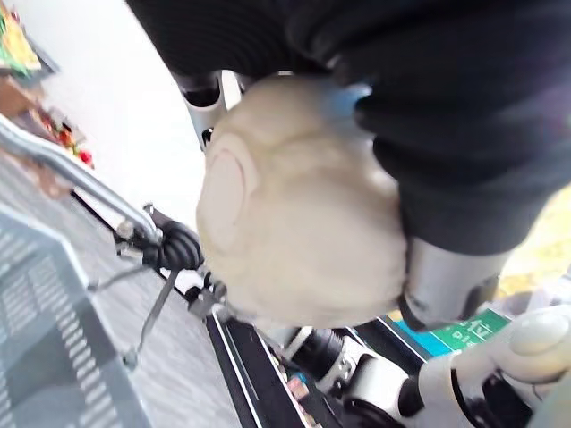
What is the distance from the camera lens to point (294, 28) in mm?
56

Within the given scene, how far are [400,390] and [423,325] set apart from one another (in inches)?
9.07

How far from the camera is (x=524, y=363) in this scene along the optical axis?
0.507ft

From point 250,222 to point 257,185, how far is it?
0.042ft

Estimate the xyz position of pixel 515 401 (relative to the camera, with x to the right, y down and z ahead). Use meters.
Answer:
(0.140, 0.115, 0.158)

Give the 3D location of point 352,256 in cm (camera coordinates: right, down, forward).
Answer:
(2.0, 1.3, 7.9)

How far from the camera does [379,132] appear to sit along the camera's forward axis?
60 millimetres

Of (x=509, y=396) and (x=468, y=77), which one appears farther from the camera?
(x=509, y=396)

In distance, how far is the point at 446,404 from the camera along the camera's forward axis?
0.659 feet

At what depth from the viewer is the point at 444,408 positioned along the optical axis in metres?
0.20

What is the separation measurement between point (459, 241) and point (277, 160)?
5.2 centimetres

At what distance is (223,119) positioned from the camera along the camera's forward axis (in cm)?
9.6

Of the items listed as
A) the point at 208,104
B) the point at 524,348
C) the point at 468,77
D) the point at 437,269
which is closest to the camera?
the point at 468,77

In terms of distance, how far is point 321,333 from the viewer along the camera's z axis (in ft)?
1.00

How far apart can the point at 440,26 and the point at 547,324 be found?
198 millimetres

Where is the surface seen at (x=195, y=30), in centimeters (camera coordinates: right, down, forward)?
(-2.3, -4.7, 7.3)

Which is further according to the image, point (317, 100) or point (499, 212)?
point (317, 100)

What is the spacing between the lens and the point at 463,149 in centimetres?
5.0

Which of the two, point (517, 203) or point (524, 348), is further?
point (524, 348)

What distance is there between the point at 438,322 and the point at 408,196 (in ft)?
0.15

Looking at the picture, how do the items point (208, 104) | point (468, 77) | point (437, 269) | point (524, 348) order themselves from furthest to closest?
point (524, 348)
point (208, 104)
point (437, 269)
point (468, 77)

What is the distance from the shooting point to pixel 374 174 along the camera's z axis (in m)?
0.07

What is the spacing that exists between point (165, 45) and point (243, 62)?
2.2cm
